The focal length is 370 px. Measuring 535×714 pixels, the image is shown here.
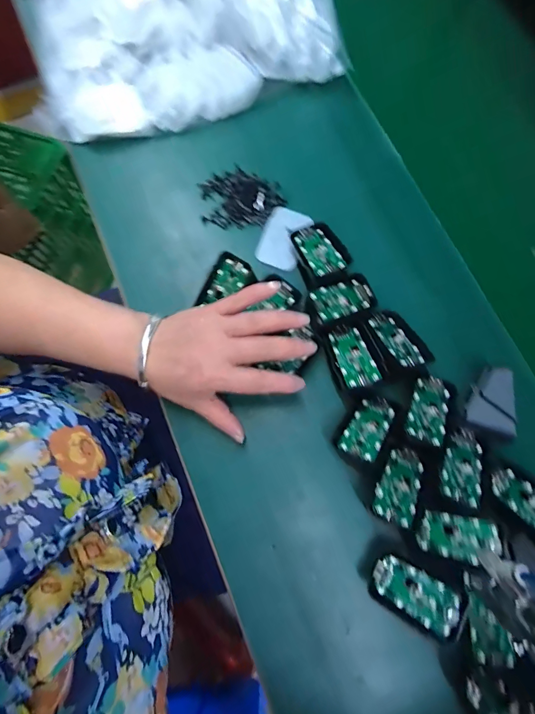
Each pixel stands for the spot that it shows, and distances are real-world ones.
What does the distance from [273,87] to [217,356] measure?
0.350m

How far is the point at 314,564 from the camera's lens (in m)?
0.332

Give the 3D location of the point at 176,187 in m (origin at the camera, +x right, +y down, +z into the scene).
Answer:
(-0.104, -0.194, 0.418)

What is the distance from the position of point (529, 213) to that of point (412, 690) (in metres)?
0.801

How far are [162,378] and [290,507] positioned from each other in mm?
176

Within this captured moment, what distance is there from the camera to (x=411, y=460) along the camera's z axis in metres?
0.334

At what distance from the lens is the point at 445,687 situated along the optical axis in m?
0.296

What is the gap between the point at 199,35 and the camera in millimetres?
415

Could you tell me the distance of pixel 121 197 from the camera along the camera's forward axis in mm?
415

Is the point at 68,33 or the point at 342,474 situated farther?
the point at 68,33

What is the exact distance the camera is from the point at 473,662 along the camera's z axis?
29.1 centimetres

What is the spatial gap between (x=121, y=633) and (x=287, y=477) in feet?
0.608

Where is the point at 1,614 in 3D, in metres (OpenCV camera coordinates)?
(-0.126, 0.122, 0.179)

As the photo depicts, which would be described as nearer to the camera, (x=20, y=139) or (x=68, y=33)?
(x=68, y=33)

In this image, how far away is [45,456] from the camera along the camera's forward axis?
0.787ft

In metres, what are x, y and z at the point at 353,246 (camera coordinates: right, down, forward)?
(0.098, -0.126, 0.417)

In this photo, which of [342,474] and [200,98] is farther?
[200,98]

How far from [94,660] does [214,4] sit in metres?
0.585

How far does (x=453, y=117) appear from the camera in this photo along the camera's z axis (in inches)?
27.26

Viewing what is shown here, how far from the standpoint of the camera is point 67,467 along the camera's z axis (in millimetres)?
250

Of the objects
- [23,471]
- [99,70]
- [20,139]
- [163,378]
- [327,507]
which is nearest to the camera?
[23,471]

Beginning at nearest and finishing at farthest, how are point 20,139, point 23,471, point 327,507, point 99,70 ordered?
point 23,471
point 327,507
point 99,70
point 20,139

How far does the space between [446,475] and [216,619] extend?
2.784ft
